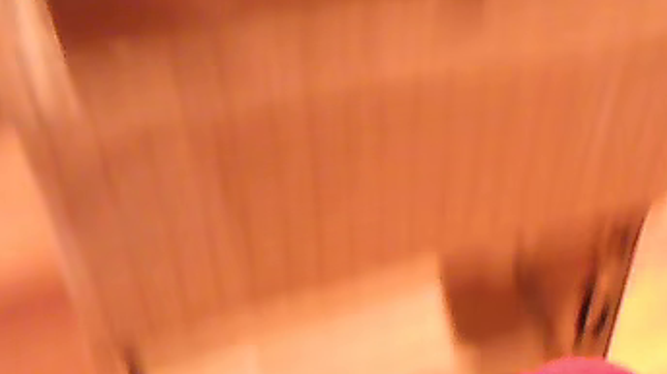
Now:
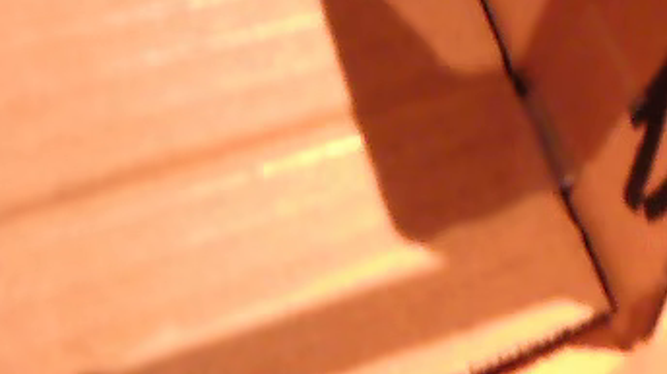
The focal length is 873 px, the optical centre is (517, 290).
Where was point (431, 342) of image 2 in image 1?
out of view
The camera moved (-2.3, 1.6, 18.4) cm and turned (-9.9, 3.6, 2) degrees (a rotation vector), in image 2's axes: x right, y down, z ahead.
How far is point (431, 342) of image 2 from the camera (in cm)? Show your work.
Same point in image 1: out of view, so can't triangulate
Depth: about 15.9 cm
